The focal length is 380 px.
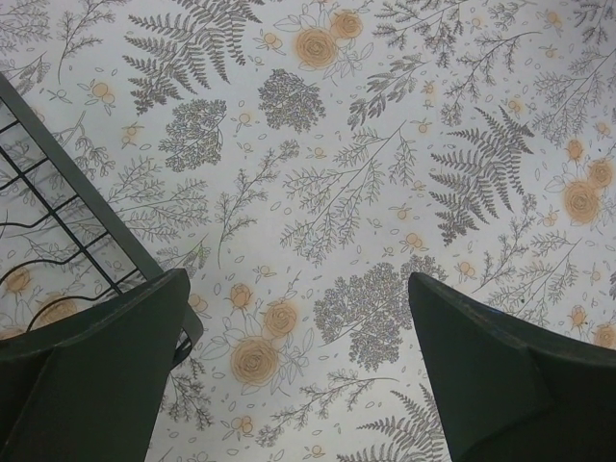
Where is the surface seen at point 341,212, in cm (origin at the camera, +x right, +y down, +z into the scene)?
(3.7, -2.0, 34.2)

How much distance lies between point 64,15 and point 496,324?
39.3 centimetres

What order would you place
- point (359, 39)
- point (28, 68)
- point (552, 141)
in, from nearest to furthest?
point (28, 68)
point (359, 39)
point (552, 141)

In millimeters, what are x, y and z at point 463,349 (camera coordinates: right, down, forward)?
(44, 31, 100)

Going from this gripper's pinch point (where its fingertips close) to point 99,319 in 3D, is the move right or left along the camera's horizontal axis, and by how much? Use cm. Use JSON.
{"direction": "left", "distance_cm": 4.9}

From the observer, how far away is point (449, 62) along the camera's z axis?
377 millimetres

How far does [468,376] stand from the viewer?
9.7 centimetres

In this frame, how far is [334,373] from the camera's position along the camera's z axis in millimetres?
327

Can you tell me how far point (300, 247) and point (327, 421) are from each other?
151 millimetres

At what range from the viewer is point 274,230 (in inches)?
12.99

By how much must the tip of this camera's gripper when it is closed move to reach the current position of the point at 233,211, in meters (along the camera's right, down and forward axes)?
(-0.056, -0.038, 0.176)

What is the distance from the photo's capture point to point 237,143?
331mm

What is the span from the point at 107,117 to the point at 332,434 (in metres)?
0.330

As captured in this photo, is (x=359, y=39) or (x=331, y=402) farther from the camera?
(x=359, y=39)

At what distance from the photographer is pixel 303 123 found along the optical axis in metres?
0.344

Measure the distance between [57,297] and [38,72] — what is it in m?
0.186

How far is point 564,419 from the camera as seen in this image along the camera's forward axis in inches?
2.46

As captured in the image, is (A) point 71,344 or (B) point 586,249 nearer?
(A) point 71,344

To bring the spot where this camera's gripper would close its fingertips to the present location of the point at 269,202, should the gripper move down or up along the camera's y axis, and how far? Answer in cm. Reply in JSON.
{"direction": "up", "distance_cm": 4.6}

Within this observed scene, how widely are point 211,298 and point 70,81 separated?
0.710ft

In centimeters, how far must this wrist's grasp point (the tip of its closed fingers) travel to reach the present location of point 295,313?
18.4

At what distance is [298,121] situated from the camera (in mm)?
343

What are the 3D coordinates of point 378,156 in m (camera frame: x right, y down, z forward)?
(0.073, -0.073, 0.354)

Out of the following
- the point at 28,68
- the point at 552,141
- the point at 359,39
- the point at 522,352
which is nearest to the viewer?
the point at 522,352

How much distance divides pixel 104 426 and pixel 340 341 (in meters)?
0.260

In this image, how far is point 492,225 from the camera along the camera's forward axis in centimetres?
36.8

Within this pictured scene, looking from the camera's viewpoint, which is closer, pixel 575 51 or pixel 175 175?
pixel 175 175
